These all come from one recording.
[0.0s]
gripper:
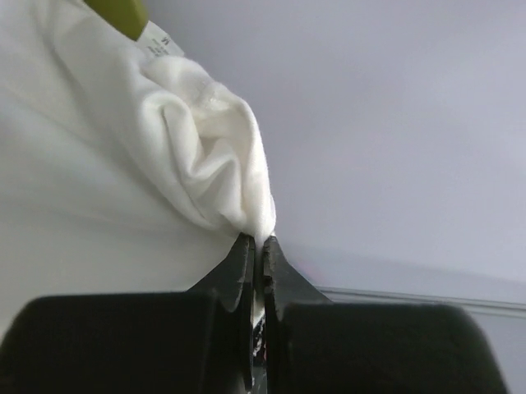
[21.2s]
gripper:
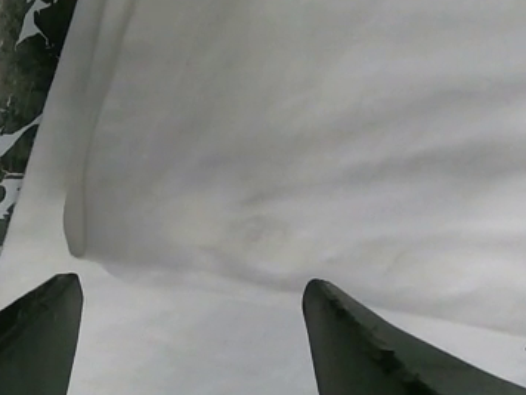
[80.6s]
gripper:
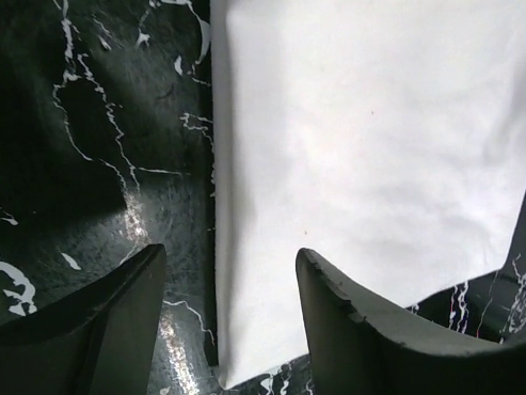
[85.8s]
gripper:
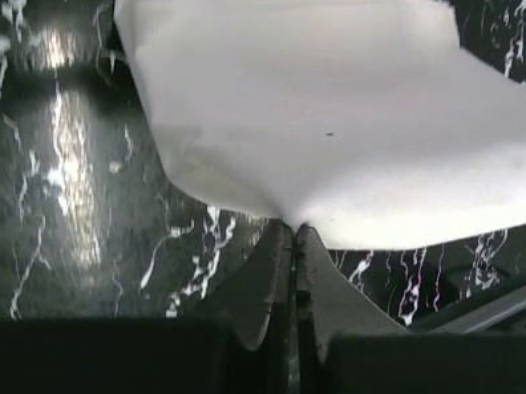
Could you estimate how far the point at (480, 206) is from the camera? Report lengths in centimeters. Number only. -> 18.2
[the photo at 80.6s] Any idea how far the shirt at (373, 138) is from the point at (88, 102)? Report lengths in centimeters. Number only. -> 13.0
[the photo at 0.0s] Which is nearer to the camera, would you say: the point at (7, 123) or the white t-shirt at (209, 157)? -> white t-shirt at (209, 157)
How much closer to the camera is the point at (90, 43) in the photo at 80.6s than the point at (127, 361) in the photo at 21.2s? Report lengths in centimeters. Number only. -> 6.8
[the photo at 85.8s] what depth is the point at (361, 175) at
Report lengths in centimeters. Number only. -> 16.0
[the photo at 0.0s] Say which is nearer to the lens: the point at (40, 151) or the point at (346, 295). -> point at (40, 151)
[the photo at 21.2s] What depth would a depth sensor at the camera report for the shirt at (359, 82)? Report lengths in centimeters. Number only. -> 18.5
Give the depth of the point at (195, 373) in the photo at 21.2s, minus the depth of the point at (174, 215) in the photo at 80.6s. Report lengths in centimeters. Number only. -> 3.6
